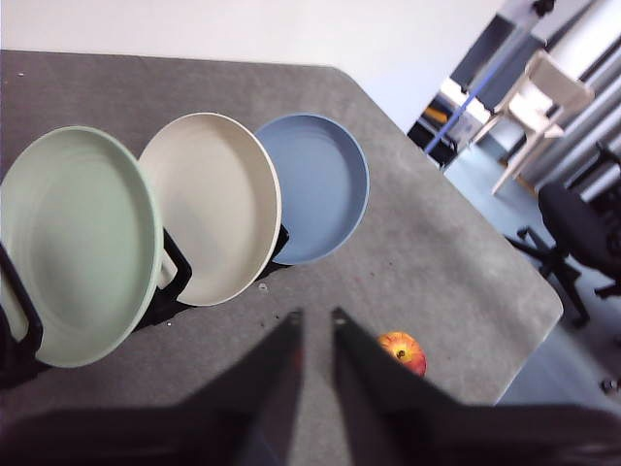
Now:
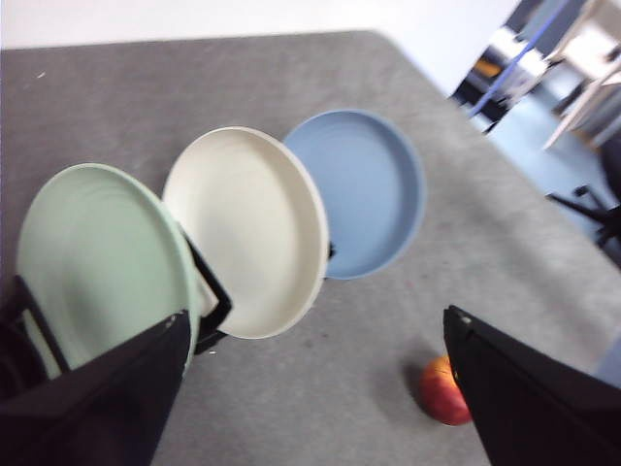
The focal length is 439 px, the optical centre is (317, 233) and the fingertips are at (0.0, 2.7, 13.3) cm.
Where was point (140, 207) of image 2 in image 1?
[115, 169]
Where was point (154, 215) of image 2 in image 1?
[129, 173]
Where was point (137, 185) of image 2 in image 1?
[116, 144]
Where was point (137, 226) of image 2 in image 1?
[111, 187]
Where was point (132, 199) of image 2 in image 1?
[108, 162]
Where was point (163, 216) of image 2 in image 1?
[138, 171]
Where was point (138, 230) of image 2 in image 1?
[111, 191]
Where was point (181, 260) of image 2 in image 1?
[152, 213]
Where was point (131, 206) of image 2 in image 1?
[106, 169]
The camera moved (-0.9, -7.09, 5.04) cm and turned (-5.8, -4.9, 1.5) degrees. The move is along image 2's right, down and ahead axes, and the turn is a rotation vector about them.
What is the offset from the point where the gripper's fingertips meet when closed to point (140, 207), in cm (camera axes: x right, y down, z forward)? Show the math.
Same point in image 1: (115, 169)
Lens distortion: small
Corrected for the turn = (115, 169) rotated by (5.8, 4.9, -1.5) degrees = (153, 131)
Shift in y = 131 − 207 = -76 px
Pixels from centre = 131 − 233 = -102 px
Depth = (focal length × move down − pixels from centre × move ahead) / shift = (439 × (-7.09) − (-102) × 5.04) / (-76) = (-3112.51 − (-514.08)) / (-76) = -2598.43 / (-76) = 34.2 cm
Right of the camera = (x − centre x) × depth / focal length = (140 − 317) × 34.2 / 439 = -13.8 cm
Down from the camera = (y − centre y) × depth / focal length = (207 − 233) × 34.2 / 439 = -2.0 cm
From the fingertips = (right, down, depth) − fingertips = (-13.8, -2.0, 34.2) − (0.0, 2.7, 13.3) = (-13.8, -4.7, 20.9) cm
Between the fingers? no
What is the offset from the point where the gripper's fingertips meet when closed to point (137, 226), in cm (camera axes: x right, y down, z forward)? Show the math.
Same point in image 1: (111, 187)
Lens distortion: small
Corrected for the turn = (111, 187) rotated by (5.8, 4.9, -1.5) degrees = (151, 149)
Shift in y = 149 − 226 = -77 px
Pixels from centre = 149 − 233 = -84 px
Depth = (focal length × move down − pixels from centre × move ahead) / shift = (439 × (-7.09) − (-84) × 5.04) / (-77) = (-3112.51 − (-423.36)) / (-77) = -2689.15 / (-77) = 34.9 cm
Right of the camera = (x − centre x) × depth / focal length = (137 − 317) × 34.9 / 439 = -14.3 cm
Down from the camera = (y − centre y) × depth / focal length = (226 − 233) × 34.9 / 439 = -0.6 cm
From the fingertips = (right, down, depth) − fingertips = (-14.3, -0.6, 34.9) − (0.0, 2.7, 13.3) = (-14.3, -3.3, 21.6) cm
Between the fingers? no
